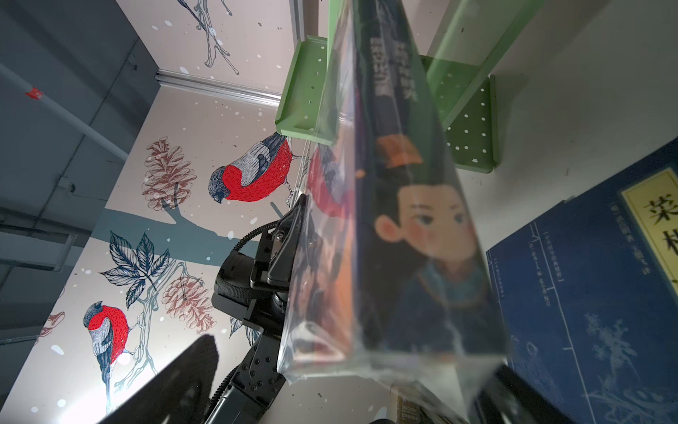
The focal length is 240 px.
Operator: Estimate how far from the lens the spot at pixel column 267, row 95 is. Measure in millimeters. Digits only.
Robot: 837
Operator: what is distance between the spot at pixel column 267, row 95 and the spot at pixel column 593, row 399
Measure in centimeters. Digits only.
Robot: 94
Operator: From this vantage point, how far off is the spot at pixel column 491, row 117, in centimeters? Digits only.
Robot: 41
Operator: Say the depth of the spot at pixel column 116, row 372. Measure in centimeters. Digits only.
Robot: 61
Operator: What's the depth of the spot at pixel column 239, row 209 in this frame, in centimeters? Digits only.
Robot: 75
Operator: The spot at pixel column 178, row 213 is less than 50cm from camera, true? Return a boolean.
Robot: False
